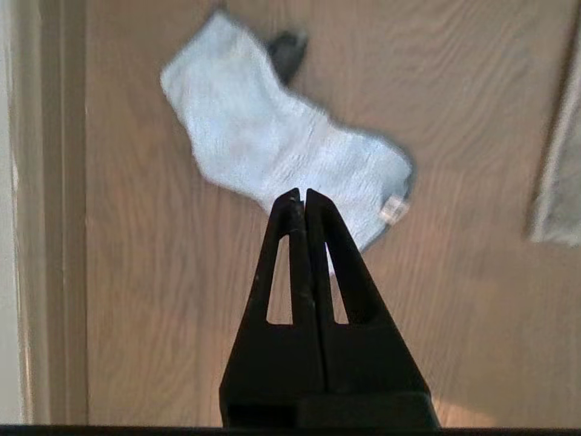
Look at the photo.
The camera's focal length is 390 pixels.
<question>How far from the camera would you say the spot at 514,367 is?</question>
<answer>37 centimeters</answer>
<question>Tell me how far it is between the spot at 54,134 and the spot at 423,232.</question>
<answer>32 centimeters</answer>
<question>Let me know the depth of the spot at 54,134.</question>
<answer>31 centimeters</answer>
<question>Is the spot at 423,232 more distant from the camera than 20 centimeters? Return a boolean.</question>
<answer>true</answer>
